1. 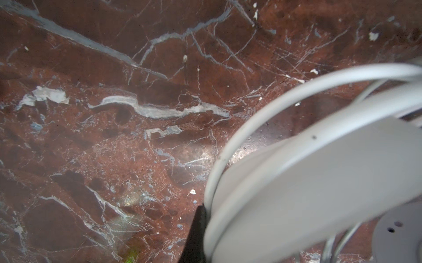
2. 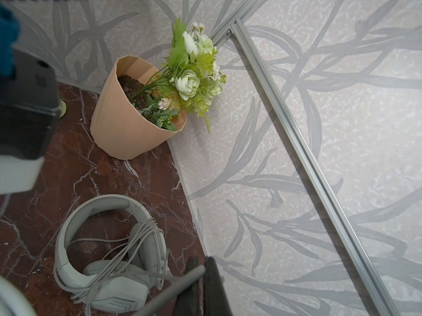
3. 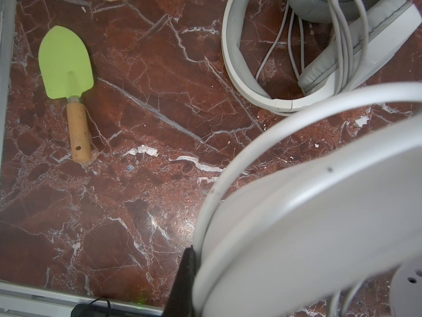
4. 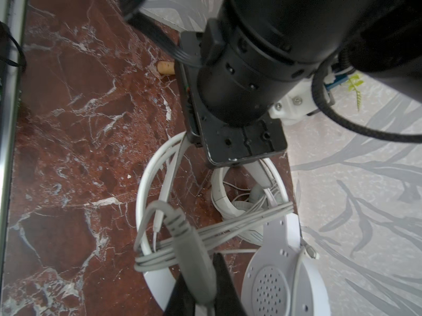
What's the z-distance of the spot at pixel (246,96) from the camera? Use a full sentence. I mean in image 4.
The z-distance from the camera to the spot at pixel (246,96) is 3.9 inches.
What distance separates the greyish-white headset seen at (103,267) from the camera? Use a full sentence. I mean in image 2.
Relative to the camera, the greyish-white headset seen at (103,267) sits at a depth of 11.2 inches.
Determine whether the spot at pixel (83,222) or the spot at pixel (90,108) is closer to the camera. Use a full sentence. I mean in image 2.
Weighing the spot at pixel (83,222) against the spot at pixel (90,108) for camera distance, the nearer is the spot at pixel (83,222).
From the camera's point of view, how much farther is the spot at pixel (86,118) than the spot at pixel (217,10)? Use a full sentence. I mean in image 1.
The distance from the camera to the spot at pixel (86,118) exceeds that to the spot at pixel (217,10) by 1.2 inches.
